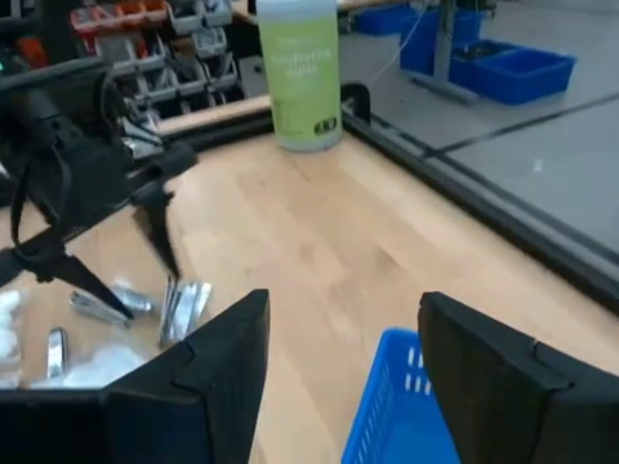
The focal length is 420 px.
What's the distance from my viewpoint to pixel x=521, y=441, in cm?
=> It's about 6.5 centimeters away.
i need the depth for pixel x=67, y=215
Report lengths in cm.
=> Around 26.4 centimeters.
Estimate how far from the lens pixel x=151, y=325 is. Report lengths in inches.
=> Close to 14.8 inches.
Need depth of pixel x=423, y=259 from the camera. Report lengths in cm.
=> Close to 41.6 centimeters.
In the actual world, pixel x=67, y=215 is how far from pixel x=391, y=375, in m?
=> My estimate is 0.236 meters.
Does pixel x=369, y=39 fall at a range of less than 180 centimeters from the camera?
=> no
